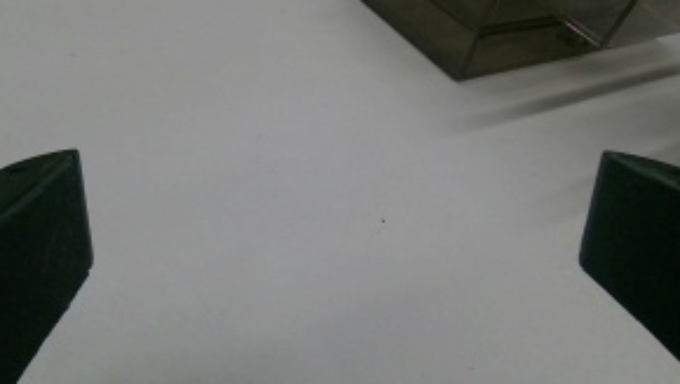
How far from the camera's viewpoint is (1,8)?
28.9 centimetres

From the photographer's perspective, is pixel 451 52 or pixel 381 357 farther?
pixel 451 52

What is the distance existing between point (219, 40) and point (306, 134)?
0.10 metres

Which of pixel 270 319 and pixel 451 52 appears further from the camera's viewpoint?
pixel 451 52

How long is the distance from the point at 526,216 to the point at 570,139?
8.6 centimetres

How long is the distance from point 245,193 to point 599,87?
27.7cm

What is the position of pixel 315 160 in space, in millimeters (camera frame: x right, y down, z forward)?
(-13, -16, 254)

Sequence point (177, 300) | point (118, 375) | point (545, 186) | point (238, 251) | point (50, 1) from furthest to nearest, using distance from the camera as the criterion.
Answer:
point (50, 1)
point (545, 186)
point (238, 251)
point (177, 300)
point (118, 375)

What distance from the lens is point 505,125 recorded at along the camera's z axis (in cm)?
31.1

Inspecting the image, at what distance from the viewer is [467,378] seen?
0.626 feet

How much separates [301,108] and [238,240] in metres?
0.10

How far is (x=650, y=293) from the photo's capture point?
0.09 meters

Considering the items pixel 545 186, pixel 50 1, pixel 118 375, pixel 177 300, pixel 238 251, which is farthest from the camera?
pixel 50 1

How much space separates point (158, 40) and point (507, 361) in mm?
253

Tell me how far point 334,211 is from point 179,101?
0.10 meters

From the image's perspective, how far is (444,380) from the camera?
188 mm

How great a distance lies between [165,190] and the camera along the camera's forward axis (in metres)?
0.22

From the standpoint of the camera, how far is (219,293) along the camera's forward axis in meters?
0.19

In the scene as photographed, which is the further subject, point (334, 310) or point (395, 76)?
point (395, 76)

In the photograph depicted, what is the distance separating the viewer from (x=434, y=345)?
19.7 cm

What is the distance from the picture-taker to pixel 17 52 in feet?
0.86

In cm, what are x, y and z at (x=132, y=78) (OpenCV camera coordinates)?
(-11.4, -6.2, 26.8)

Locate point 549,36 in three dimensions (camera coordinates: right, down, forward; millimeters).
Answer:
(144, -108, 356)
